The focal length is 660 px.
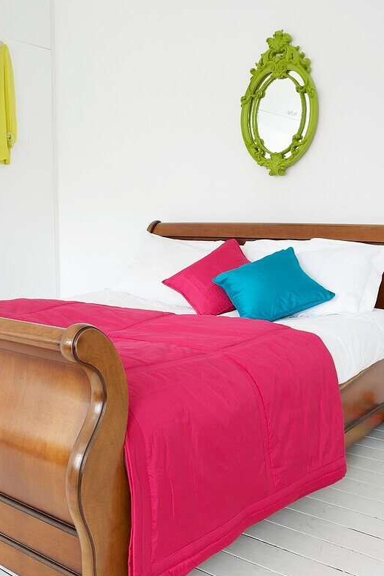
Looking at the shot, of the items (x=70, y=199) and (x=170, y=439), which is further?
(x=70, y=199)

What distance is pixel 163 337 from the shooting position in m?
2.22

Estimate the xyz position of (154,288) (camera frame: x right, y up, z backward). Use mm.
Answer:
(-189, -5, -3332)

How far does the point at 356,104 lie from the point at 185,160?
117cm

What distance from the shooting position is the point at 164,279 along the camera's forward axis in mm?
3362

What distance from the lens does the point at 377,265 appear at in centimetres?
301

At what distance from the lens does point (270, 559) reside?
6.24 feet

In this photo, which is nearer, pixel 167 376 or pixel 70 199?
pixel 167 376

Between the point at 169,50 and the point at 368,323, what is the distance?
2.35m

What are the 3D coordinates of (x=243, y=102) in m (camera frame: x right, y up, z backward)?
(0.29, 1.03, -3.73)

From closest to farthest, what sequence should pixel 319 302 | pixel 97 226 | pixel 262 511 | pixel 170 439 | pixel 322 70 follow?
pixel 170 439
pixel 262 511
pixel 319 302
pixel 322 70
pixel 97 226

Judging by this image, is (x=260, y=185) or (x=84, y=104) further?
(x=84, y=104)

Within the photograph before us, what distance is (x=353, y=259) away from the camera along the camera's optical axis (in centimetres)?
302

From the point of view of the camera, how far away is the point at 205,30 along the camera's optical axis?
3.97 meters

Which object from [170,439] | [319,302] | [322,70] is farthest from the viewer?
[322,70]

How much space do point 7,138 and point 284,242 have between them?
219cm

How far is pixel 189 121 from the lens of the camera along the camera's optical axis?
4101mm

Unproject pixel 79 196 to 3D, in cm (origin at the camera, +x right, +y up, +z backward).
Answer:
(-81, 65, -478)

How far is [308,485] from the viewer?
204 cm

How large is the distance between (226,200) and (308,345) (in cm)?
183

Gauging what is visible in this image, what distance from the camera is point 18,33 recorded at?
15.0 feet

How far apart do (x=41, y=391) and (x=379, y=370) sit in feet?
5.29

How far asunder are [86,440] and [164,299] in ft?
6.45
